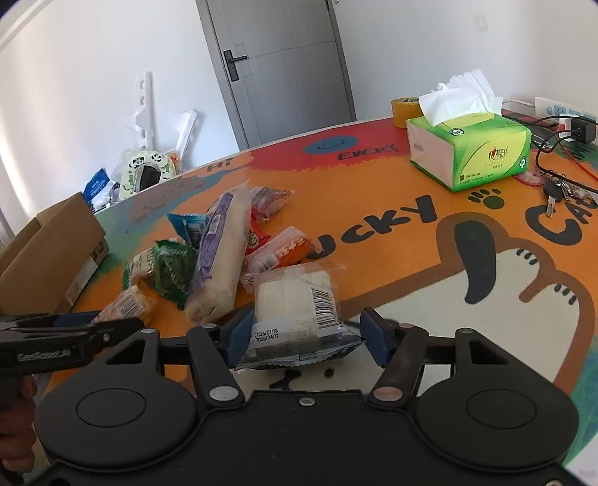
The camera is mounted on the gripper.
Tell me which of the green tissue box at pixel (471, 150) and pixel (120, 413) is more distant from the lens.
green tissue box at pixel (471, 150)
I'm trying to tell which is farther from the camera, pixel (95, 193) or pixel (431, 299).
pixel (95, 193)
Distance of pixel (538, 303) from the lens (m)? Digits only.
0.136
